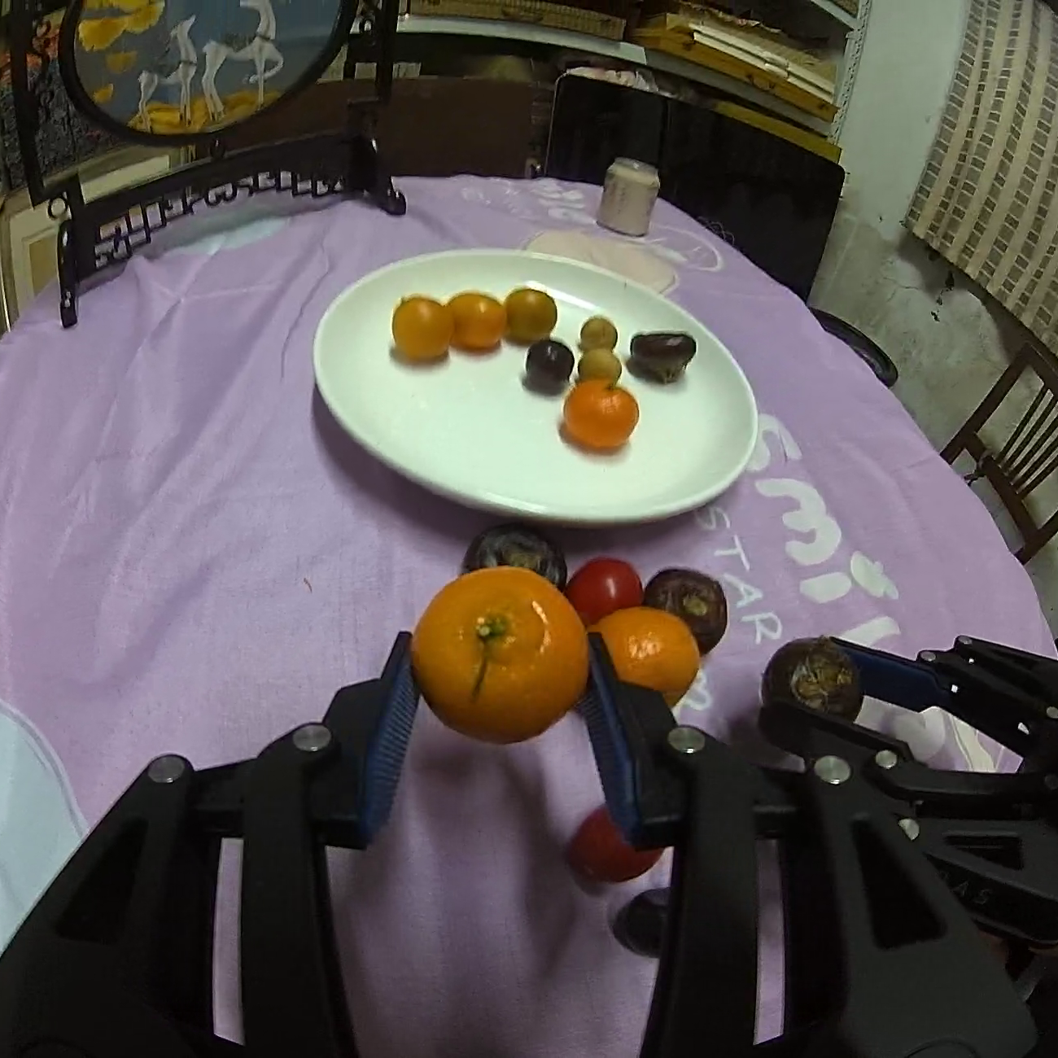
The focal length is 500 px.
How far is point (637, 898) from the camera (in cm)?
12.1
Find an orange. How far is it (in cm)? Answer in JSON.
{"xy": [499, 644], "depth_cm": 9.6}
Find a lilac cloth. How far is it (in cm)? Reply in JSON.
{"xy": [142, 548], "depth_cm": 18.8}
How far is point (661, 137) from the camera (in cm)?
93.9
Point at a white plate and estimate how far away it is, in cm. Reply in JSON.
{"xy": [458, 424], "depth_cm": 25.7}
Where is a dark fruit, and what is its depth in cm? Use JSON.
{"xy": [693, 596], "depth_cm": 19.3}
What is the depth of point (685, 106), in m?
0.866
